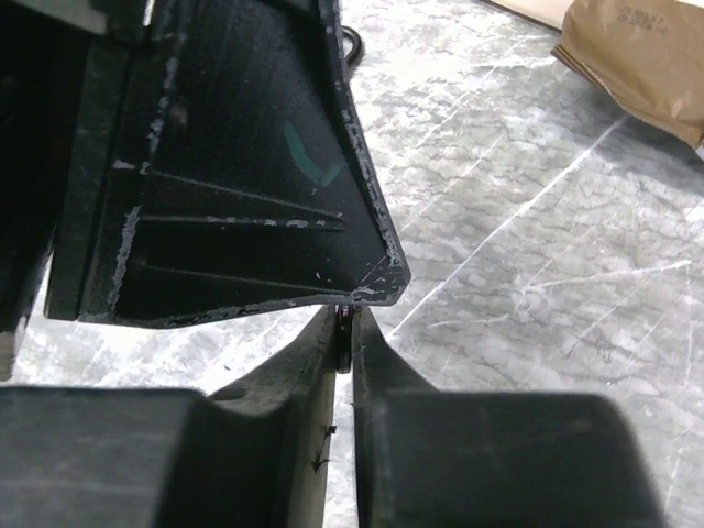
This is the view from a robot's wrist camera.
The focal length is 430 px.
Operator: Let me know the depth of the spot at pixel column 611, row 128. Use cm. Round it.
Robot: 26 centimetres
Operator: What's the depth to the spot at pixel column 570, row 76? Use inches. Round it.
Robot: 11 inches
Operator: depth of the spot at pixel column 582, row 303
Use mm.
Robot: 244 millimetres
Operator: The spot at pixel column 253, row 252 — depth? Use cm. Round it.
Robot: 9 centimetres
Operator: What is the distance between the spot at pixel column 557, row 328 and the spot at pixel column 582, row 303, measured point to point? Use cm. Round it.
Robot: 2 centimetres
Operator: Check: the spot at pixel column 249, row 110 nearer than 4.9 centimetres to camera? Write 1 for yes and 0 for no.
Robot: 0
